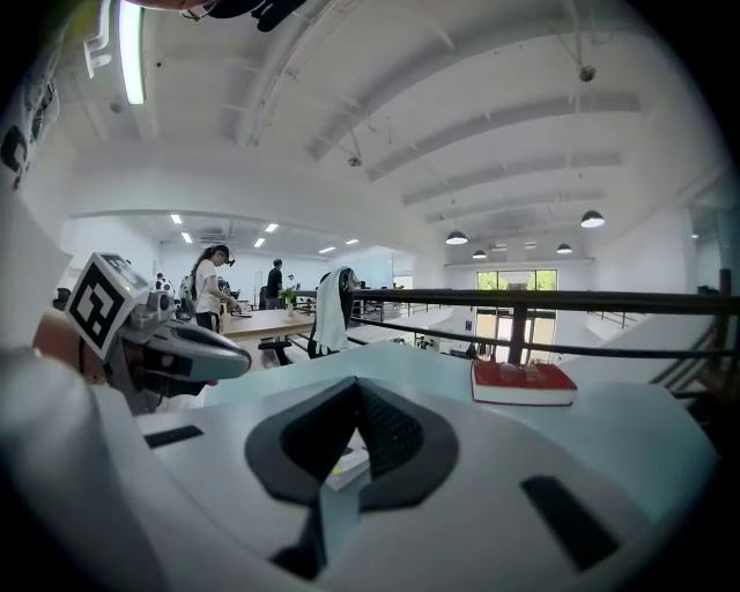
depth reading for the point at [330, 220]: 3.25 meters
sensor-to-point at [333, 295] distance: 0.99 meters
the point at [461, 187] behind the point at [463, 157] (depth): 0.74 meters
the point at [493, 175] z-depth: 2.99 meters
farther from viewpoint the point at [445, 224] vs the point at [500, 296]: the point at [445, 224]
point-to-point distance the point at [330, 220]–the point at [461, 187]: 3.29 meters
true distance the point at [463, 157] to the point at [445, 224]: 2.74 meters
